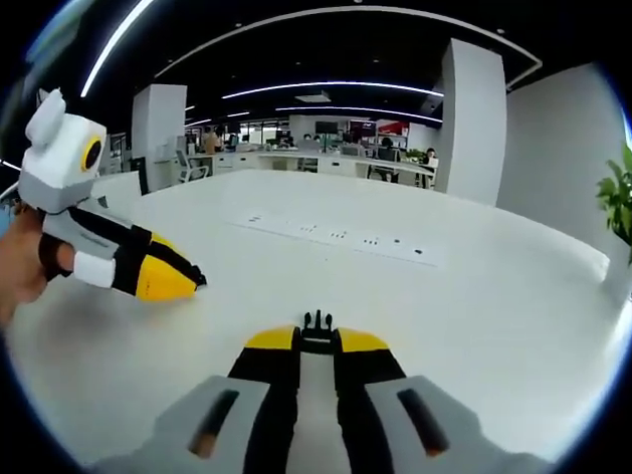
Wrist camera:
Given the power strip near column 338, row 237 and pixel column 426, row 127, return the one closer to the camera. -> The power strip near column 338, row 237.
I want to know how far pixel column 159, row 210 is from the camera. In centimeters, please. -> 35.4 cm.
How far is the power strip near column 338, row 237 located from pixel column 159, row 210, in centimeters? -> 36.7 cm.
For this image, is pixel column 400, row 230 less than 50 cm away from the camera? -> Yes.
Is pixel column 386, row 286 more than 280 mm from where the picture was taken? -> No.
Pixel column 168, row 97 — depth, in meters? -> 3.004 m.
